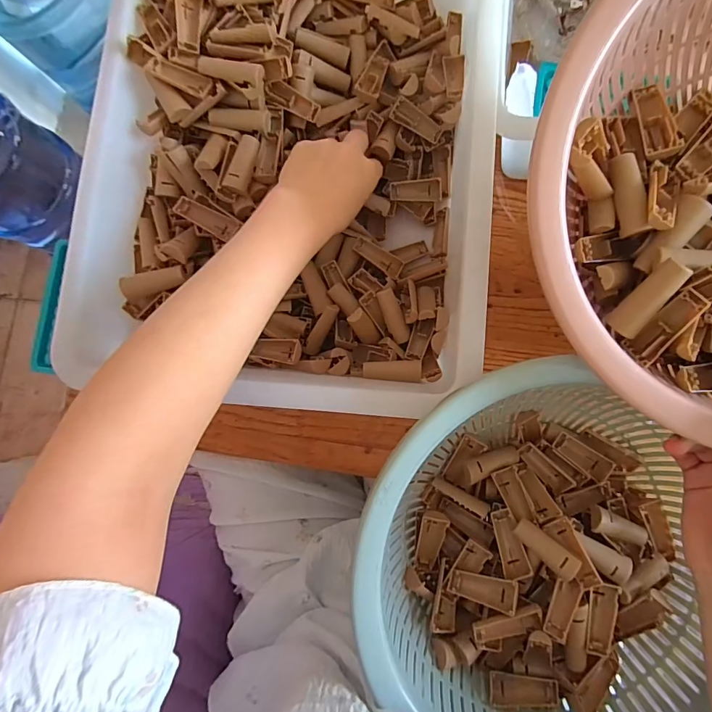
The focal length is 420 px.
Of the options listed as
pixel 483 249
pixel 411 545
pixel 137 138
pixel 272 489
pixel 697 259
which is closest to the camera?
pixel 697 259

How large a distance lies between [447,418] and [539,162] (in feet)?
0.512

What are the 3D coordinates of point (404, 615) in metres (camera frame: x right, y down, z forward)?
(0.040, 0.192, 0.313)

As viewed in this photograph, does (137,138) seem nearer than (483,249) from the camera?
No

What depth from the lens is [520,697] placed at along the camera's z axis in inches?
12.02

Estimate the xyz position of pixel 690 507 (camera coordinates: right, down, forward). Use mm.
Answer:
(221, 99, 252)

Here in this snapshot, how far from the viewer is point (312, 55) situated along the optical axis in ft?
1.257

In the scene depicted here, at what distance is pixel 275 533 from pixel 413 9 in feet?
1.715

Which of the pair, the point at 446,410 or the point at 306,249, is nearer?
the point at 446,410

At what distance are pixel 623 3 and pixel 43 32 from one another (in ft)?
3.897

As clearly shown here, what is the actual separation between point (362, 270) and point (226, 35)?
0.223 m

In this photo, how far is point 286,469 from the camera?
0.471 m

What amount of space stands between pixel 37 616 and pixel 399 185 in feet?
1.272

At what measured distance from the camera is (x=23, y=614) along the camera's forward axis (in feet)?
0.583

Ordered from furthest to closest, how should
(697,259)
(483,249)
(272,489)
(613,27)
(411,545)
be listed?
(272,489), (411,545), (483,249), (697,259), (613,27)

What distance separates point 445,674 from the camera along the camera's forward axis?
12.20 inches

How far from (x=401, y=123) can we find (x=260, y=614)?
48.4 cm

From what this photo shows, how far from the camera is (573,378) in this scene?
0.825ft

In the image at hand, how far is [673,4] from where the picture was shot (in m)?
0.209

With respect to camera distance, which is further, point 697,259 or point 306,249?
point 306,249

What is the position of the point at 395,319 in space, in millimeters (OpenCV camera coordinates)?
(39, -33, 370)

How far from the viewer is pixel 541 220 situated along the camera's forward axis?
21.3 centimetres

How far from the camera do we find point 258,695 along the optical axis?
0.350 meters
